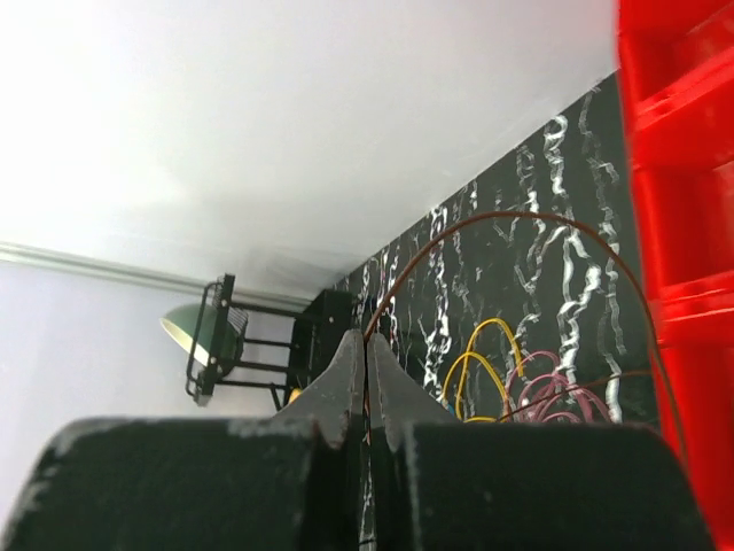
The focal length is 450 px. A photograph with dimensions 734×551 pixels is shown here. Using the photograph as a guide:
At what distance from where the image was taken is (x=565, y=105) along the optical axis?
445 millimetres

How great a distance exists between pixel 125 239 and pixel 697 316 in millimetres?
847

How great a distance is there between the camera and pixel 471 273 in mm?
538

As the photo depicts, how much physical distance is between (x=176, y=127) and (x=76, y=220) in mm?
371

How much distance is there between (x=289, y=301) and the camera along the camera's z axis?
3.575 feet

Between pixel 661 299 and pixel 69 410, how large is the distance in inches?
38.64

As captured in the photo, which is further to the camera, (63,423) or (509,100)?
(63,423)

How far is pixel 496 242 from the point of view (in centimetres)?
50.9

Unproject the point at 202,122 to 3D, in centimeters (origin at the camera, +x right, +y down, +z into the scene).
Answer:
(-18.7, -17.5, 49.4)

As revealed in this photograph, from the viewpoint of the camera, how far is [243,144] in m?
0.528

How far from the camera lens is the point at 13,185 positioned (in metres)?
0.647

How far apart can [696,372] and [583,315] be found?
4.83 inches

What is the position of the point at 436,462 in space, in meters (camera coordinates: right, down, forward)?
(0.005, 0.013, 0.032)

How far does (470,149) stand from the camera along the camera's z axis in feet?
1.708

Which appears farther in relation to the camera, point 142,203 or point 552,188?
point 142,203

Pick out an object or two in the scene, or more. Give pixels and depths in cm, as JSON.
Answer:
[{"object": "red bins", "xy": [677, 172], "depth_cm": 30.4}]

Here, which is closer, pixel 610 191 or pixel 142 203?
pixel 610 191

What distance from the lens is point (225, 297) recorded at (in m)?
0.742
